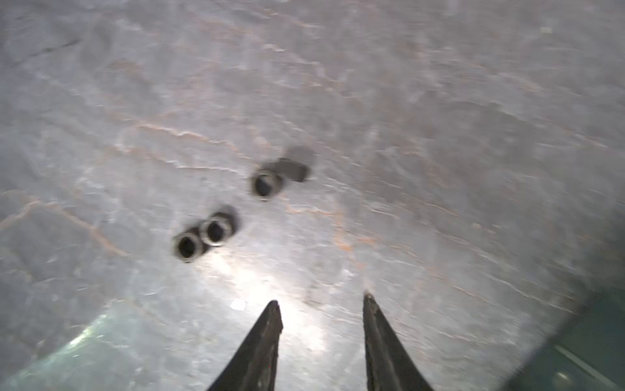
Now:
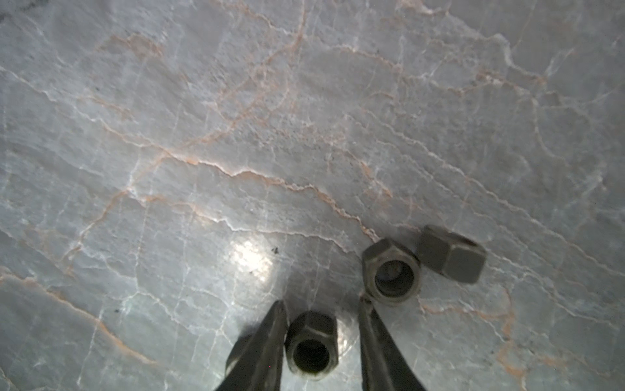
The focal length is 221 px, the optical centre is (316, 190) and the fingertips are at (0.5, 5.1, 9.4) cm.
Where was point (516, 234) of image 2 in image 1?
[336, 165]
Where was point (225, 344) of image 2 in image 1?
[173, 239]
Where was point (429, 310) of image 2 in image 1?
[293, 211]
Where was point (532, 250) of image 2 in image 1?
[346, 174]
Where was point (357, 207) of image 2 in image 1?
[249, 152]
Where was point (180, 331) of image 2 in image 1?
[145, 232]
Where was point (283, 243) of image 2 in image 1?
[207, 174]
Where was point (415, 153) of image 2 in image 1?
[279, 122]
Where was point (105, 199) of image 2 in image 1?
[103, 151]
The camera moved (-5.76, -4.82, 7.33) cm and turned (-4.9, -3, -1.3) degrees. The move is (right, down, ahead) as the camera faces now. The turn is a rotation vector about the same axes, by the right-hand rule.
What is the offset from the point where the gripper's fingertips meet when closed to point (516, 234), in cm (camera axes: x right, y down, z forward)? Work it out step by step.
In image 1: (336, 165)
Lens distortion: small
Without the rotation = (336, 165) rotated by (4.9, 3, 1.3) degrees = (349, 146)
Shift in x = 349 - 516 = -167 px
Pixels from centre = 349 - 316 = 33 px
Depth = (focal length * move right - pixels from centre * move ahead) / shift = (221 * (-5.76) - 33 * 7.33) / (-167) = (-1272.96 - 241.89) / (-167) = -1514.85 / (-167) = 9.1 cm
Right of the camera = (x - centre x) * depth / focal length = (516 - 316) * 9.1 / 221 = 8.2 cm
Down from the camera = (y - centre y) * depth / focal length = (234 - 190) * 9.1 / 221 = 1.8 cm
From the fingertips = (right, down, depth) - fingertips = (8.2, 1.8, 9.1) - (0.5, 5.1, 9.4) = (7.7, -3.3, -0.3) cm
Between the fingers? no
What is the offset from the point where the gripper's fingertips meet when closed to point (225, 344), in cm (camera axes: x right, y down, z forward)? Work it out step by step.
In image 1: (173, 239)
Lens distortion: small
Without the rotation = (173, 239) rotated by (4.9, 3, 1.3) degrees = (190, 215)
Shift in y = 215 - 344 = -129 px
Pixels from centre = 215 - 190 = 25 px
Depth = (focal length * move down - pixels from centre * move ahead) / shift = (221 * (-4.82) - 25 * 7.33) / (-129) = (-1065.22 - 183.25) / (-129) = -1248.47 / (-129) = 9.7 cm
Right of the camera ~ -4.0 cm
Down from the camera ~ 6.3 cm
From the fingertips = (right, down, depth) - fingertips = (-4.0, 6.3, 9.7) - (0.5, 5.1, 9.4) = (-4.5, 1.2, 0.3) cm
Between the fingers? maybe
